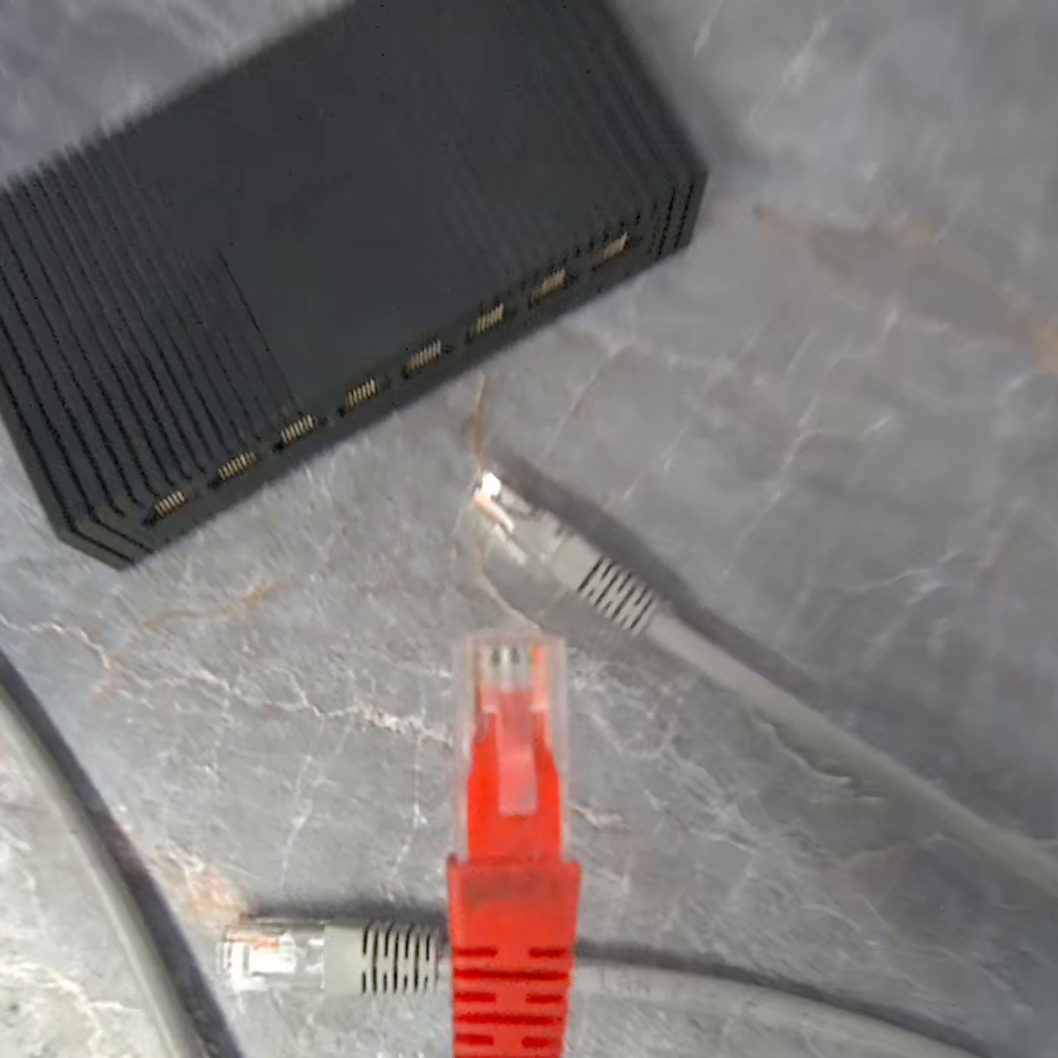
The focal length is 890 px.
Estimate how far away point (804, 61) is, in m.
0.198
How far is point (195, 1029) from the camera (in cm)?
18.2
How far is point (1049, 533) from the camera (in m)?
0.187
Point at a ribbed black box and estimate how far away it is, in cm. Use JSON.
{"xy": [213, 287], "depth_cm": 17.2}
